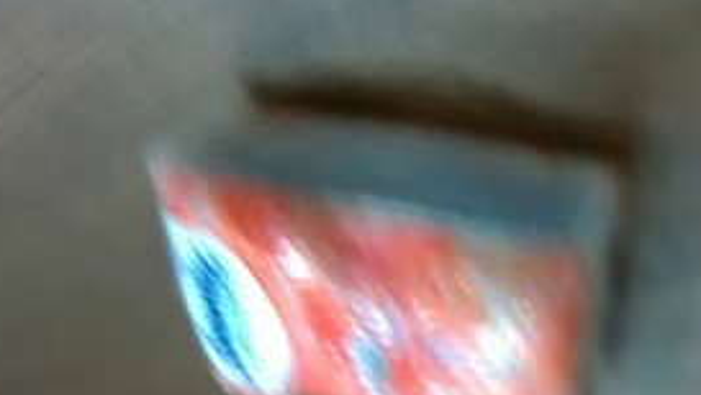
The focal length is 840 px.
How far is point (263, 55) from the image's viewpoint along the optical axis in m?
0.155

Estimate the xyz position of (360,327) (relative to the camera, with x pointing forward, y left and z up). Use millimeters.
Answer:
(132, -2, -20)

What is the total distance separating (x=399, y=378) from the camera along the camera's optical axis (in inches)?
5.27

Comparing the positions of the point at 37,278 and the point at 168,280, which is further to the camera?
the point at 37,278

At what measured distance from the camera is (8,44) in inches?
7.24

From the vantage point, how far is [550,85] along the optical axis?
0.430 ft

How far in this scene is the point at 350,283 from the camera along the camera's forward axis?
0.424 feet

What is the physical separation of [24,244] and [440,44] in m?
0.127

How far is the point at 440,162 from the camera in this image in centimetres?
13.5

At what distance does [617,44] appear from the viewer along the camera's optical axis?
0.122 meters

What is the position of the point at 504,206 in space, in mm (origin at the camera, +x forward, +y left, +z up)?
(122, -23, -1)

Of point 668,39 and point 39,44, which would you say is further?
point 39,44

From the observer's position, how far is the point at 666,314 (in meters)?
0.142

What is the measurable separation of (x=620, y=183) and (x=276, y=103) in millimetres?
65

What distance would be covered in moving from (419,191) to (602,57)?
0.114 ft

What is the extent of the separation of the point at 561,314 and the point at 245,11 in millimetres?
77

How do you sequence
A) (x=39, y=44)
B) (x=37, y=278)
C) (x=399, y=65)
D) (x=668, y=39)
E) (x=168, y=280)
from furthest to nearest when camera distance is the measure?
(x=37, y=278)
(x=168, y=280)
(x=39, y=44)
(x=399, y=65)
(x=668, y=39)

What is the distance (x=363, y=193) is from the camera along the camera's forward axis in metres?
0.128

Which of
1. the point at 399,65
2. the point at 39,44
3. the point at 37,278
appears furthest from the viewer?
the point at 37,278

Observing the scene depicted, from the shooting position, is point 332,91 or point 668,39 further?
point 332,91

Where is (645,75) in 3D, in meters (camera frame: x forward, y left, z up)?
(0.122, -0.045, 0.019)

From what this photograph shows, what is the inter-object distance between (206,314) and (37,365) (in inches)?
4.52

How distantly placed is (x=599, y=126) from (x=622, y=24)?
1.8cm
